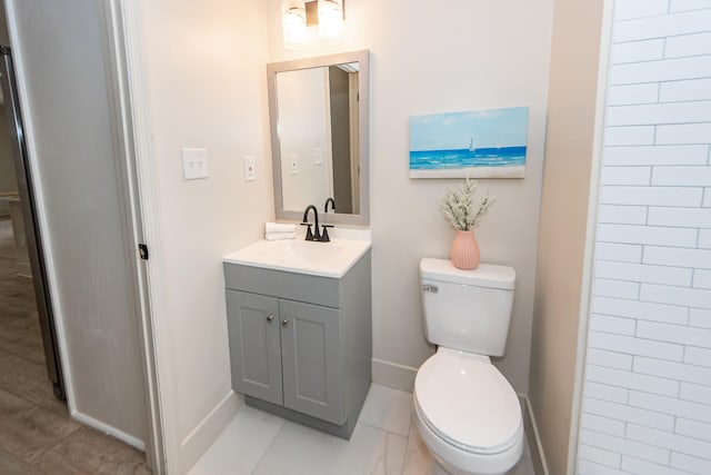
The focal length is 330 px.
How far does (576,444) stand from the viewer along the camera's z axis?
3.36 feet

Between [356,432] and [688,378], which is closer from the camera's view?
[688,378]

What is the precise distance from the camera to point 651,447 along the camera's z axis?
0.94 meters

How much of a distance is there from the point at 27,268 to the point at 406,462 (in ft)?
14.7

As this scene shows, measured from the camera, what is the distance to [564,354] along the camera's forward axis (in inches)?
43.9

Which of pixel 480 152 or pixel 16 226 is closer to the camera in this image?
pixel 480 152

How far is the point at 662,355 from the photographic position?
2.95 feet

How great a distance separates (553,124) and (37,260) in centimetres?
243

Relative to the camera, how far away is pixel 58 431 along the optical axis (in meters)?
1.59

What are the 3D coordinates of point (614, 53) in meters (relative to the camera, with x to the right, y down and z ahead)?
(0.67, -0.48, 0.85)

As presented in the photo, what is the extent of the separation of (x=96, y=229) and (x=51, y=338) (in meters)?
0.80

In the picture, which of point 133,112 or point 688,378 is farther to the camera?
point 133,112

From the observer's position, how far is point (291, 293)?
1.45m

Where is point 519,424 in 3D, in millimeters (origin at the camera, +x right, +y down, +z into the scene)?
(536, 611, 1075)

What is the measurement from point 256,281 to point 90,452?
3.46ft

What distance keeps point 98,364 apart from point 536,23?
2.44m

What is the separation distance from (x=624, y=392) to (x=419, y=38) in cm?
157

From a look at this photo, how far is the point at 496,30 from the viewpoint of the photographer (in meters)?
1.42

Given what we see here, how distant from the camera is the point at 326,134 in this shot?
72.1 inches

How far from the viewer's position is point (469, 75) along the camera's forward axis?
1482 mm

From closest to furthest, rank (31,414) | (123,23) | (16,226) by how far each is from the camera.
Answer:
(123,23)
(31,414)
(16,226)

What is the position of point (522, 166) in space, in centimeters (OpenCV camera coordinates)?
(74, -32, 146)

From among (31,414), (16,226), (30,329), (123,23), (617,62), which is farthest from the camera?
(16,226)
